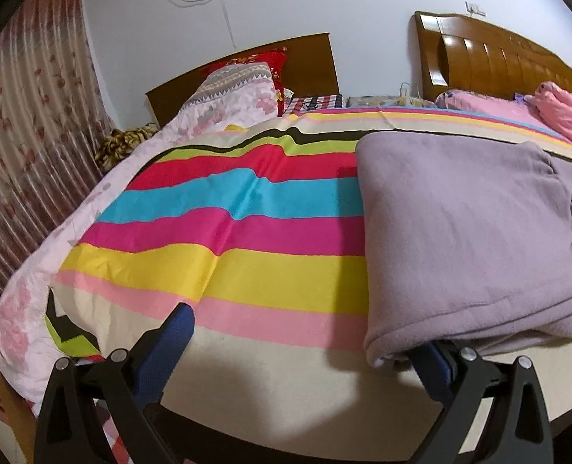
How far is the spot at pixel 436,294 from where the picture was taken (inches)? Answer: 3.2 in, roughly.
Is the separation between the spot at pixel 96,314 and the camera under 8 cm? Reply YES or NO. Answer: NO
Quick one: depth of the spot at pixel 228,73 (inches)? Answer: It's 45.0 in away.
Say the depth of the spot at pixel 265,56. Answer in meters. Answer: About 1.196 m from the camera.
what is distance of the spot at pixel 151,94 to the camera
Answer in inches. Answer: Roughly 60.5 in.
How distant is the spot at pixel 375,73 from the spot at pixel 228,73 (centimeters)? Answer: It's about 95.1 cm.
